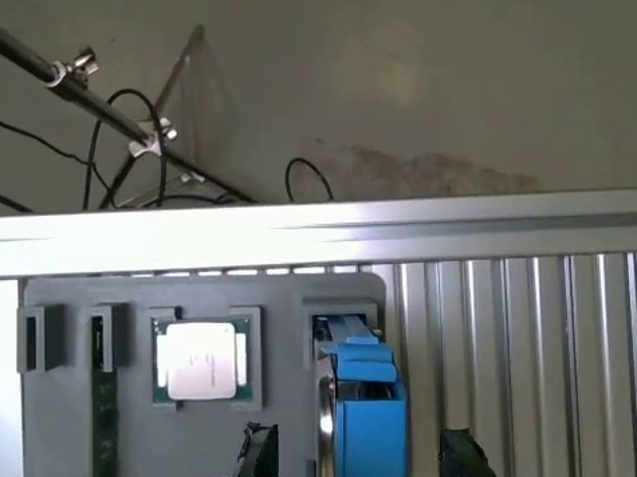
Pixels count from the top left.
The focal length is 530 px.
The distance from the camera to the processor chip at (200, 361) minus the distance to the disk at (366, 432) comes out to 13.4cm.
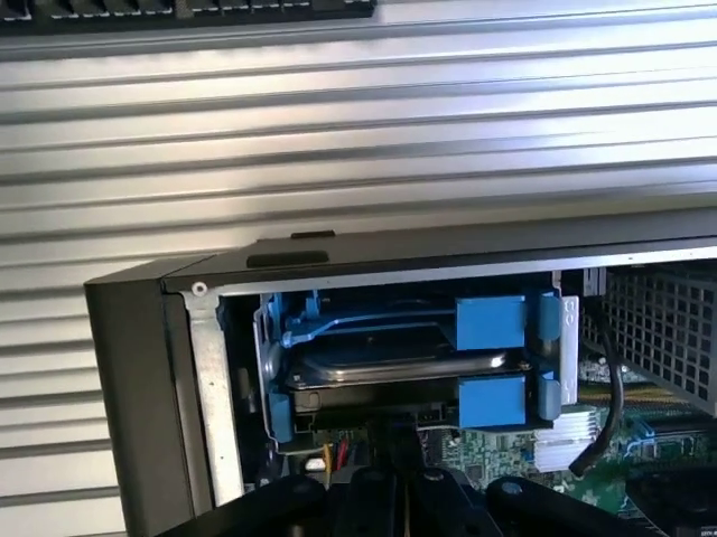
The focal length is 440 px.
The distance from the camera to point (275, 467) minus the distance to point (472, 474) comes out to -13.2cm.
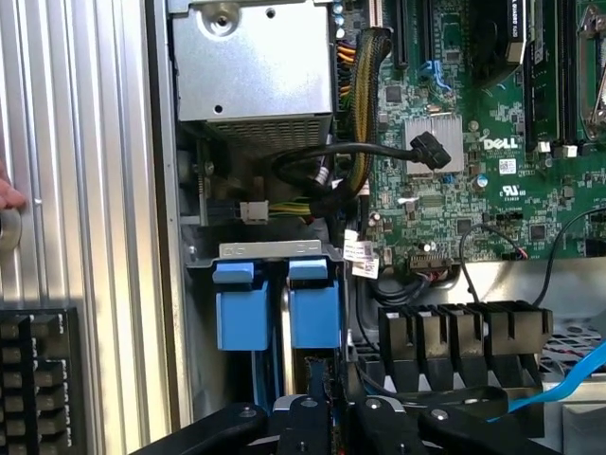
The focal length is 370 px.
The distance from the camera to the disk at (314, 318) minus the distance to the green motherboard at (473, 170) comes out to -13.0cm.
